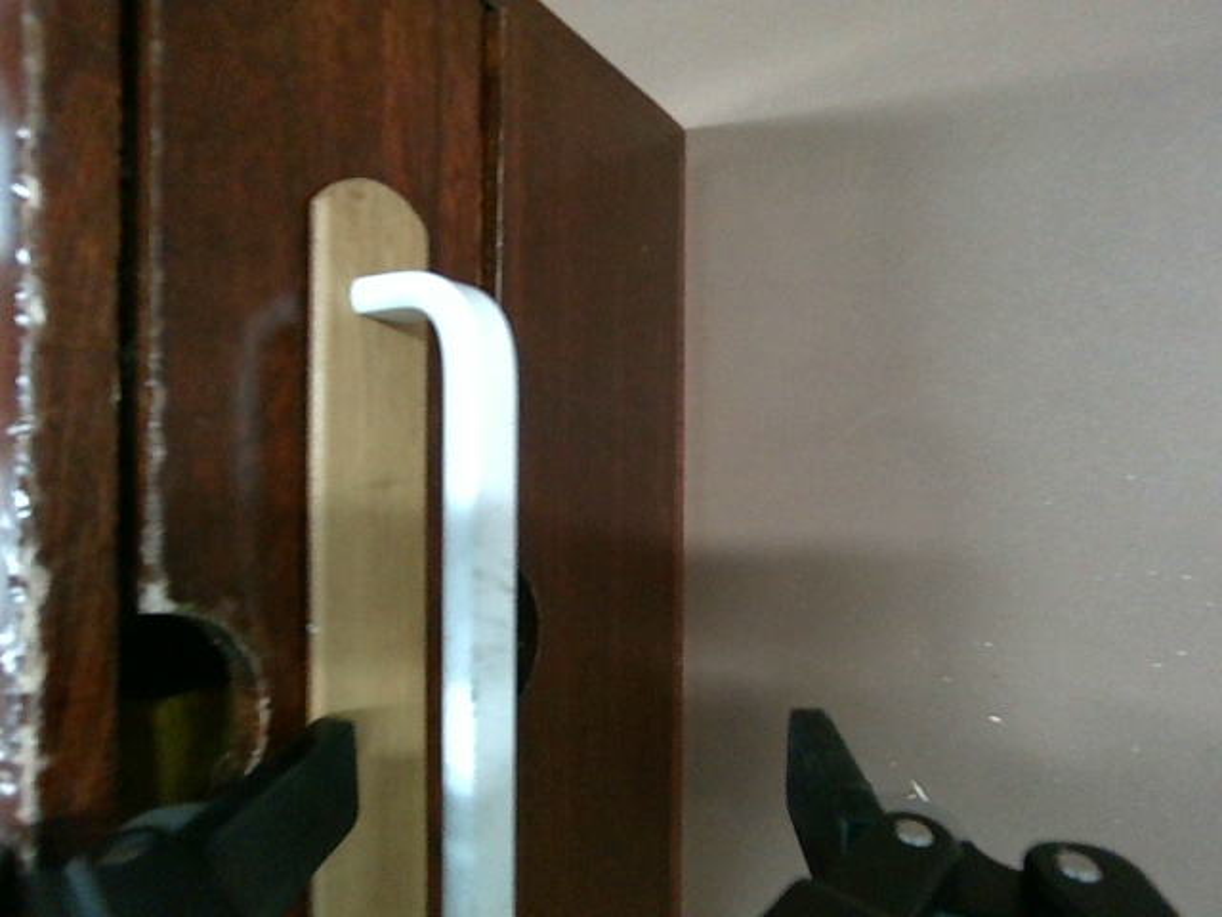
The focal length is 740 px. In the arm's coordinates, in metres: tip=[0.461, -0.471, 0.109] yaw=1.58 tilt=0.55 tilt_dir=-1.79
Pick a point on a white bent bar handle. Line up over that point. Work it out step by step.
White bent bar handle: pixel (472, 329)
Where the gripper would land: (570, 746)
Offset right in the image ≈ 0.005 m, after correcting for the viewing angle (in raw pixels, the point is left of the landing spot)
Offset up in the image ≈ 0.087 m
Image right, in the arm's axes = (cos(yaw), sin(yaw)) = (cos(1.58), sin(1.58)) = (-0.009, 1.000)
Image up, in the arm's axes = (-sin(yaw), cos(yaw)) = (-1.000, -0.009)
Move = offset right * image right + offset up * image up = 0.005 * (-0.009, 1.000) + 0.087 * (-1.000, -0.009) = (-0.087, 0.004) m
New position = tip + move = (0.461, -0.471) + (-0.087, 0.004) = (0.374, -0.467) m
Distance to move = sqrt((-0.087)^2 + 0.004^2) = 0.087 m
Lined up before moving (within 0.02 m)? 0.087 >= 0.02, so no
